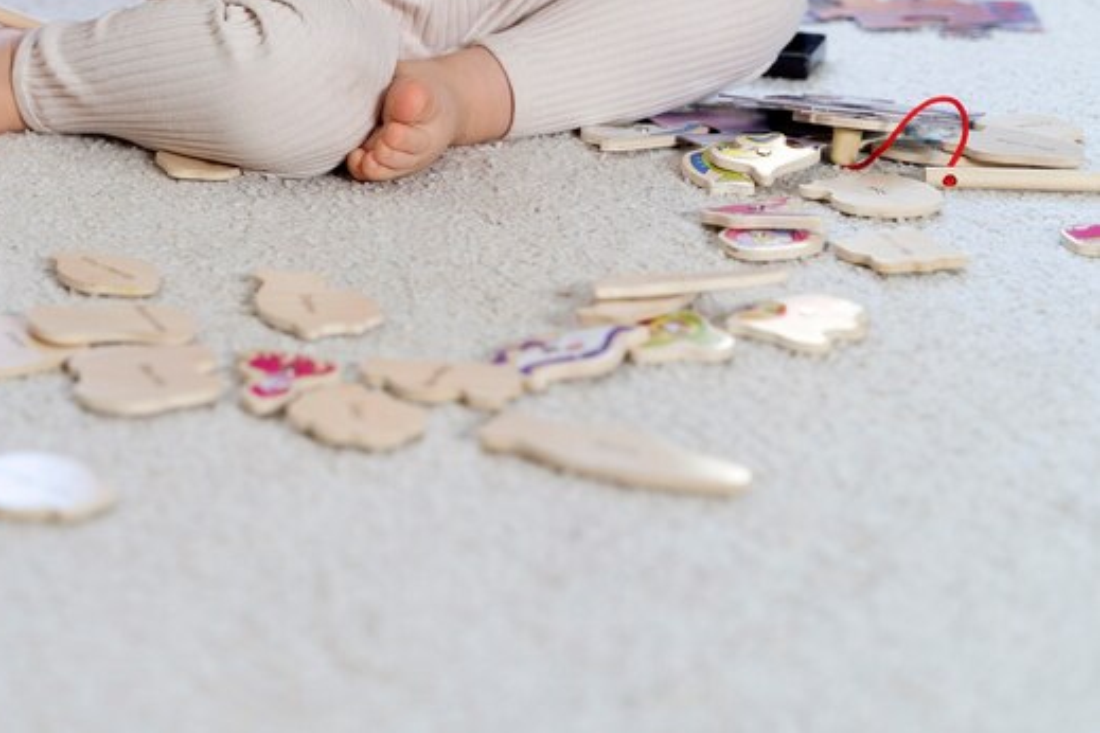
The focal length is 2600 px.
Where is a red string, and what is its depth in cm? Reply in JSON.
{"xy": [906, 123], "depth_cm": 130.1}
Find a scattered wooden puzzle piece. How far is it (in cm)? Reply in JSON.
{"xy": [613, 454], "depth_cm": 100.9}
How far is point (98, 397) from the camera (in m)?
1.041
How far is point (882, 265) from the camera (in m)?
1.164
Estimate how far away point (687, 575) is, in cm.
95.7
